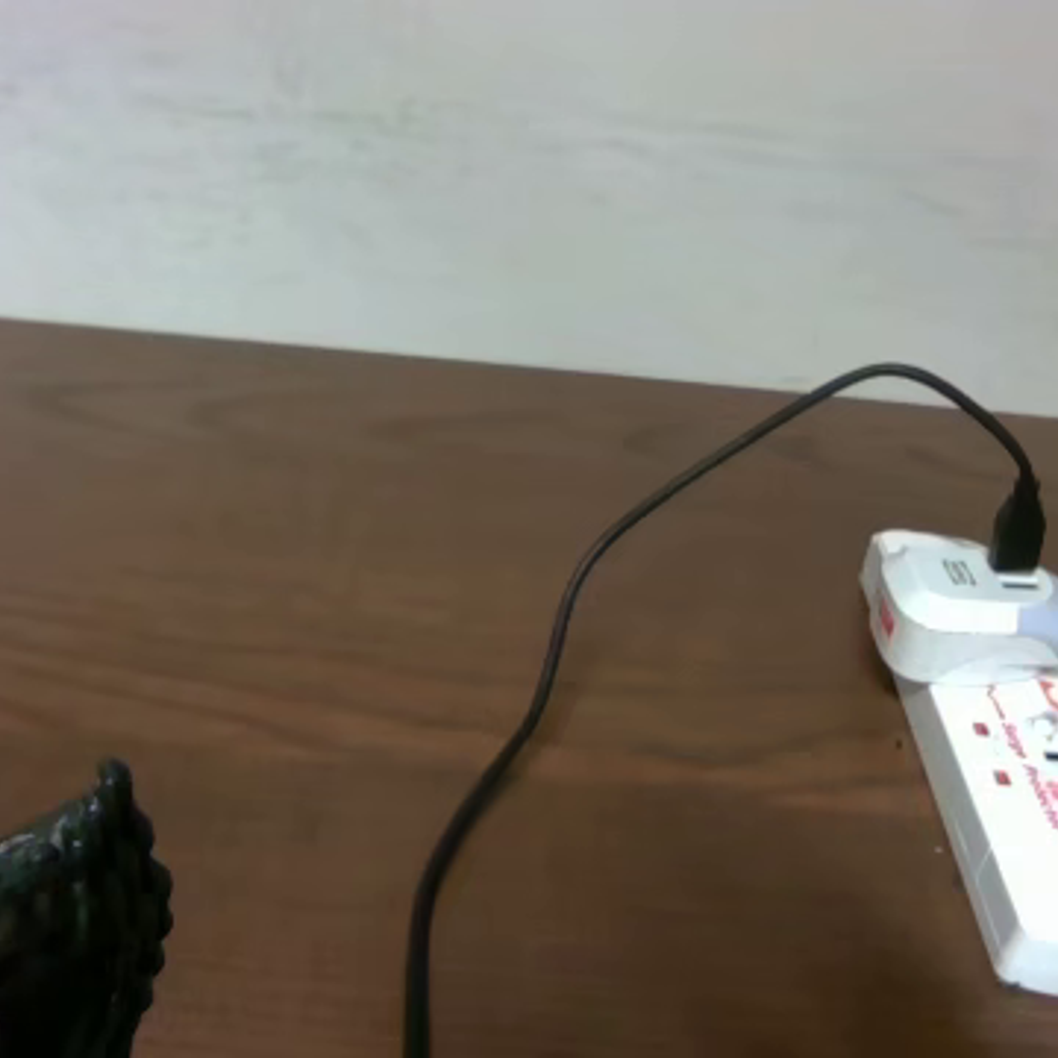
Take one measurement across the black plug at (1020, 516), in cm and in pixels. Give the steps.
Real size ≈ 3.5 cm
Edges: (1012, 571), (1027, 478)
Size in the image = √((1027 - 1012)² + (571 - 478)²) = 94 px
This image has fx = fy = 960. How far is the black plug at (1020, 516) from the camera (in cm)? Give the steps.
Depth = focal length × real size / size in the image = 960 × 3.5 / 94 = 35.7 cm
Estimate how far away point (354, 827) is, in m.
0.297
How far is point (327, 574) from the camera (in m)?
0.408
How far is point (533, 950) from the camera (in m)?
0.266
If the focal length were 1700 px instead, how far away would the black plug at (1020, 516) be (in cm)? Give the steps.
Depth = focal length × real size / size in the image = 1700 × 3.5 / 94 = 63.3 cm
